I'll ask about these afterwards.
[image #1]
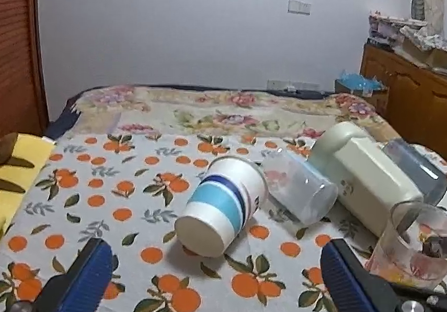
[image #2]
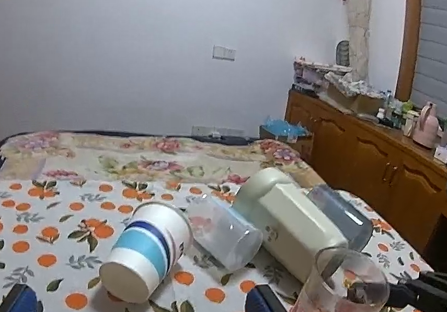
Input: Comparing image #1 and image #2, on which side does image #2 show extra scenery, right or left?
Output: right
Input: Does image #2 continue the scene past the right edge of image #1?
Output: yes
